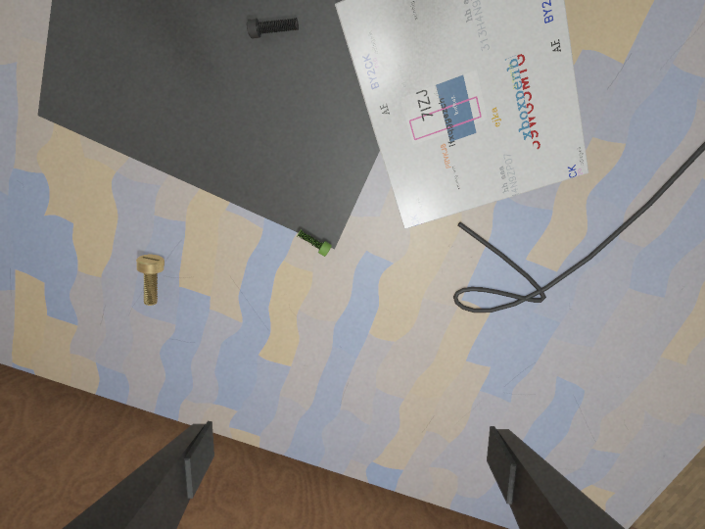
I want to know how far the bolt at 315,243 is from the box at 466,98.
16.4 centimetres
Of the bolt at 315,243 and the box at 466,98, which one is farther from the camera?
the bolt
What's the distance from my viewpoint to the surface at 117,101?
32.0 centimetres
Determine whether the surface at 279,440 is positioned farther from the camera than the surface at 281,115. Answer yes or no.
yes
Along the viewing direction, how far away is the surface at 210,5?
29.0 centimetres
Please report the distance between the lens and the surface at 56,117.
32.9 centimetres
